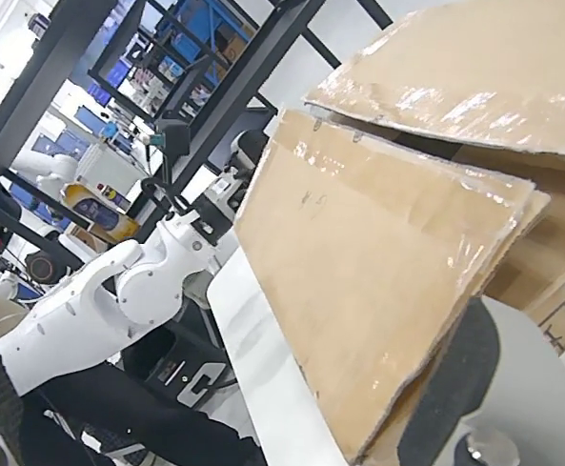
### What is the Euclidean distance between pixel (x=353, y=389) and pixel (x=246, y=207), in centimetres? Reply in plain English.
~25.8 cm

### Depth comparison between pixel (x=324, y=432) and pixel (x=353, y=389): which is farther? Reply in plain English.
Farther: pixel (x=324, y=432)

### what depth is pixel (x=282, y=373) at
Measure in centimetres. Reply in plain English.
Approximately 51.3 cm.

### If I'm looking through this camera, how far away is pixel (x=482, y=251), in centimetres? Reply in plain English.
Depth: 15.7 cm.

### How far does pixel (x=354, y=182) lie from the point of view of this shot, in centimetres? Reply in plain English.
The camera is 26.5 cm from pixel (x=354, y=182).

